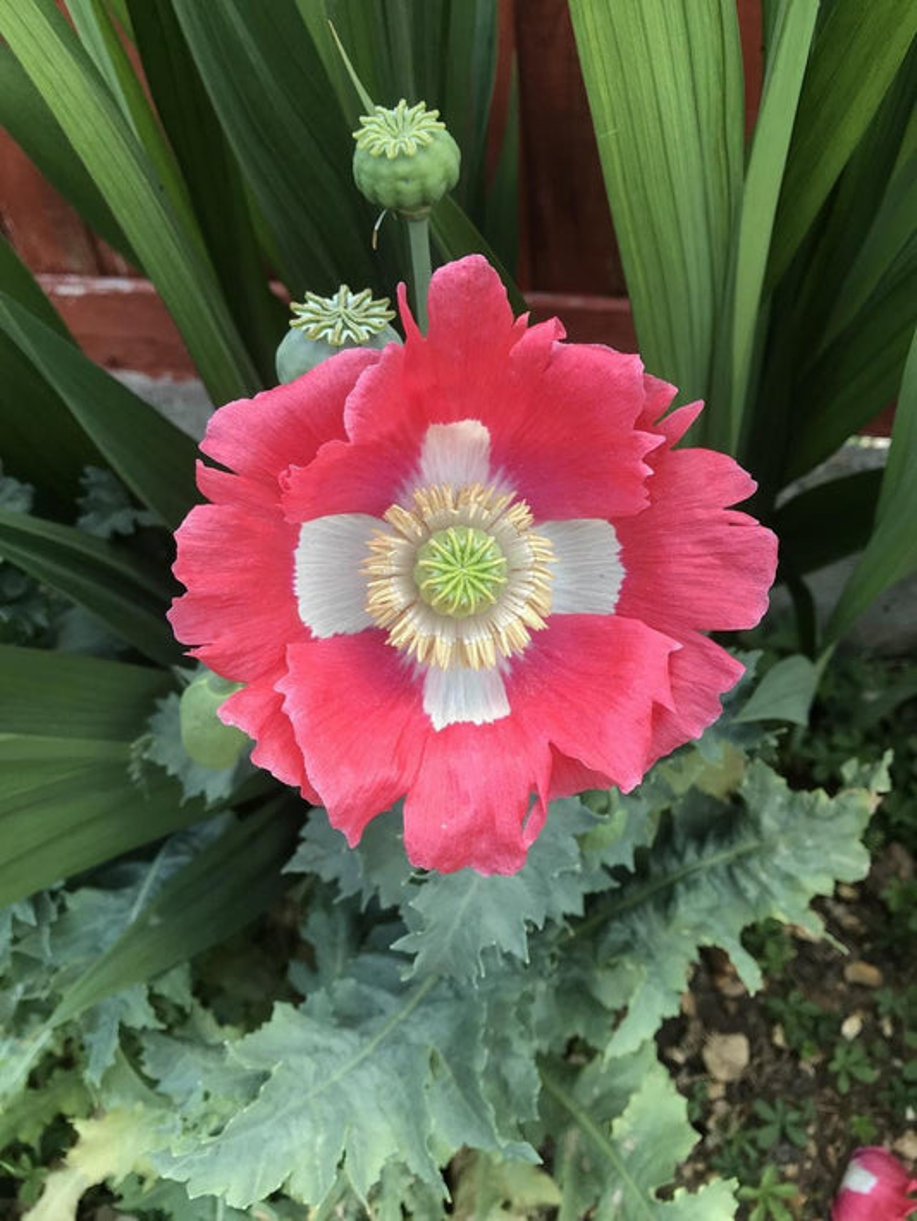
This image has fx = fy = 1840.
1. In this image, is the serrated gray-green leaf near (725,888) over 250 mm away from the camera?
yes
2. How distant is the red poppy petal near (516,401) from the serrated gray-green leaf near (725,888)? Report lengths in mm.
196
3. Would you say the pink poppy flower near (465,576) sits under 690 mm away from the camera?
yes
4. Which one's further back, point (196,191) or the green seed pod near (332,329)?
point (196,191)
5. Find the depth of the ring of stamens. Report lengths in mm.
343
